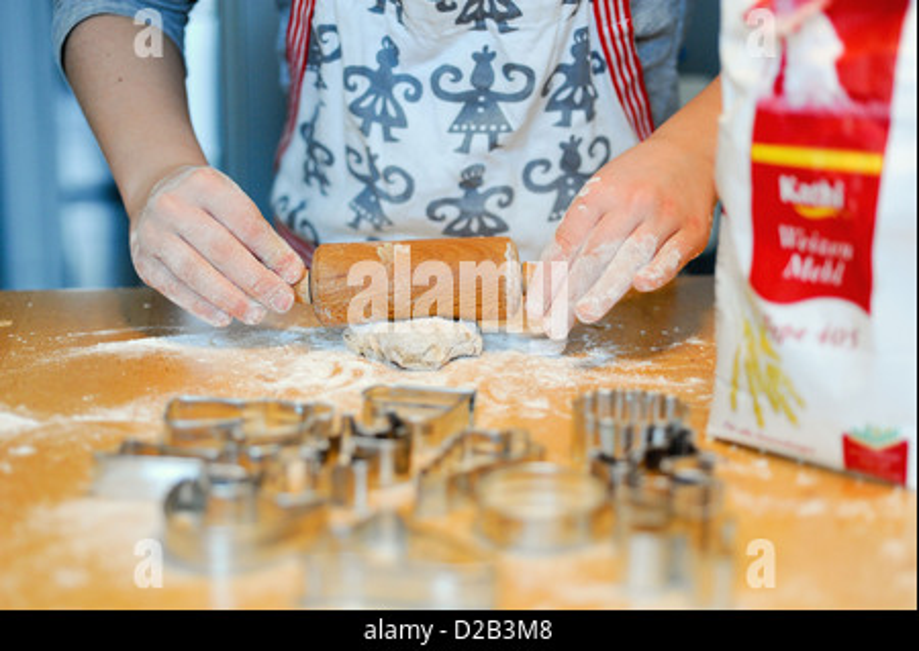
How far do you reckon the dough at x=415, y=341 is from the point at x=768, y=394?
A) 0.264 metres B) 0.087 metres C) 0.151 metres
A
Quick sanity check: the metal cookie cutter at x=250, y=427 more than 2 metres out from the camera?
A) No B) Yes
A
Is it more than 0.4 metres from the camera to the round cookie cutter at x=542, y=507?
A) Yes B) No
A
